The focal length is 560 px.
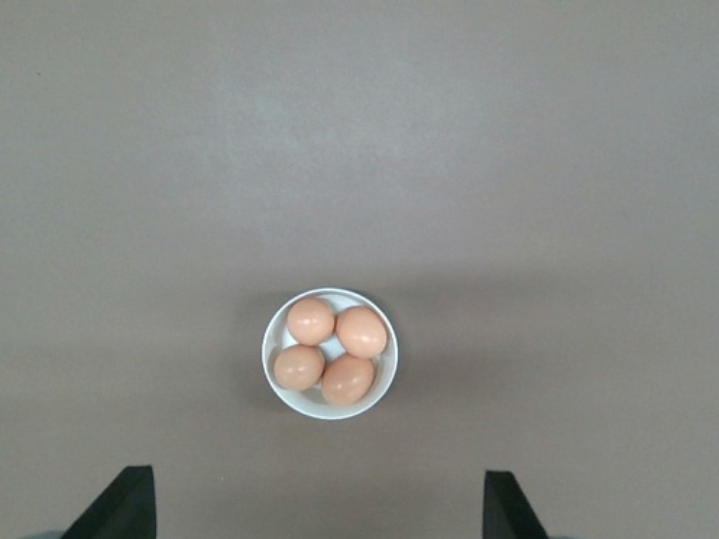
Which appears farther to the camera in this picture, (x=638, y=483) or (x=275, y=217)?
(x=638, y=483)

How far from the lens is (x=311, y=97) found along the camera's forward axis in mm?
508

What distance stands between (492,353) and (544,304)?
0.068m

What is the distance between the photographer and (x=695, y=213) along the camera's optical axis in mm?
521

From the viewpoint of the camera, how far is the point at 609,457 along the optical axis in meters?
0.553

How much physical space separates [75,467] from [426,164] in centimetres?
45.6

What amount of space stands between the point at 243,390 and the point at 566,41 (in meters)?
0.442

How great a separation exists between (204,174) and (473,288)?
272 mm

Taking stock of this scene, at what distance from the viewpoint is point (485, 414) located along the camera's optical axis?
1.793ft

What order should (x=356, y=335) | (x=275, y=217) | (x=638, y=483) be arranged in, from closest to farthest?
1. (x=356, y=335)
2. (x=275, y=217)
3. (x=638, y=483)

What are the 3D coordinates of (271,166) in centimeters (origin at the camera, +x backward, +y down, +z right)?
(-51.6, -9.4, -8.1)

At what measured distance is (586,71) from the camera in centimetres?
50.4

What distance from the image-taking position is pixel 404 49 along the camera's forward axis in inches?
19.77

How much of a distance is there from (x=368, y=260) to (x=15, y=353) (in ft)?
1.162

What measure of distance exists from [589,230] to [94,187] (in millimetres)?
463

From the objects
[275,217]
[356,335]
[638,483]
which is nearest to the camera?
[356,335]

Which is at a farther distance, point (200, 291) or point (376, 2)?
point (200, 291)

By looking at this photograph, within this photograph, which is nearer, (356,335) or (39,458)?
(356,335)

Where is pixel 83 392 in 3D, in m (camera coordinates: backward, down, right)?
(-0.544, 0.121, -0.271)

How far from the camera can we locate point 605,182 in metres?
0.517

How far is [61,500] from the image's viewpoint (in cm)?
55.9

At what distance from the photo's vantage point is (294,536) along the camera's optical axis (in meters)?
0.565

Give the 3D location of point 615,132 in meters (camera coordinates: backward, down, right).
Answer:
(-0.511, -0.126, 0.234)
